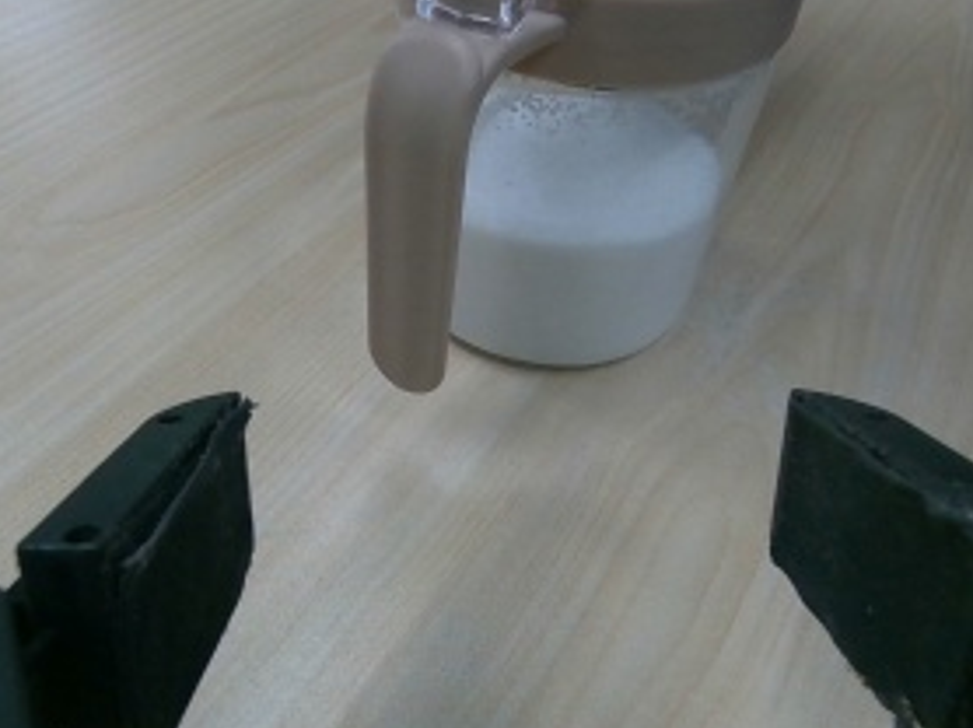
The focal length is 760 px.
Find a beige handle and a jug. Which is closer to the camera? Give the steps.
Beige handle: pixel (442, 64), depth ≈ 11.3 cm
Jug: pixel (565, 96), depth ≈ 13.7 cm
Comparison: 11.3 < 13.7
Closer to the camera: beige handle
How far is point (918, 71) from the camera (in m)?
0.301
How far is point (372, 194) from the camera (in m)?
0.128
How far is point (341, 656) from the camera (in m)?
0.143
